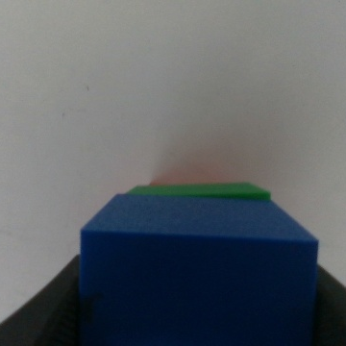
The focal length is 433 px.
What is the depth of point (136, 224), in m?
0.106
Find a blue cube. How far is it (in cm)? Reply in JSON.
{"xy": [197, 279], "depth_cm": 9.6}
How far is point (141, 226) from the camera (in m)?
0.105
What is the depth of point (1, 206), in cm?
24.1
